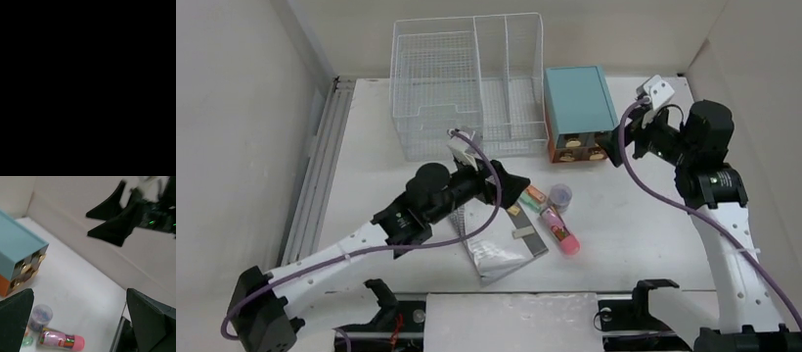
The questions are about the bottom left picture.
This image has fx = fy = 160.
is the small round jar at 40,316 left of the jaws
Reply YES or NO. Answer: YES
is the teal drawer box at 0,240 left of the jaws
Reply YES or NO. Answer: YES
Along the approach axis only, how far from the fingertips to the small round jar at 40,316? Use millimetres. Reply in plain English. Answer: Looking down the gripper's axis, the fingertips are behind the small round jar at 40,316 by 103 millimetres.
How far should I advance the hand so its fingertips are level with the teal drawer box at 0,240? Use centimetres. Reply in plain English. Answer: The forward distance from the fingertips along the gripper's pointing direction to the teal drawer box at 0,240 is 25.2 centimetres.
